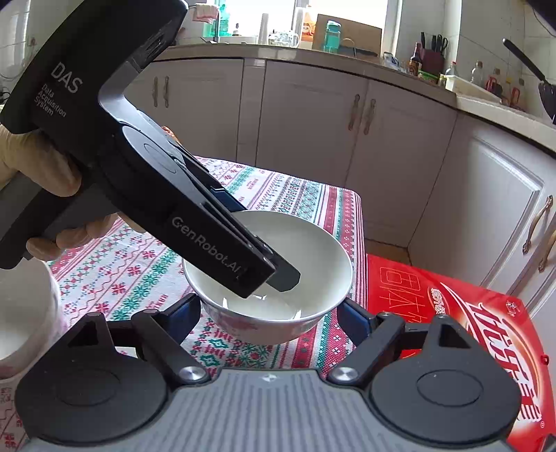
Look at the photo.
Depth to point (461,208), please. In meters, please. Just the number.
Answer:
0.681
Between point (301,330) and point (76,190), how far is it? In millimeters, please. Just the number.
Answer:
129
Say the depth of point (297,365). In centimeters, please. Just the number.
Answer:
19.0
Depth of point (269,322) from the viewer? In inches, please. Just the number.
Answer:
4.5
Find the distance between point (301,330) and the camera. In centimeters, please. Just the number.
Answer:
13.2
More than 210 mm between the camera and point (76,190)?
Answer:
No.
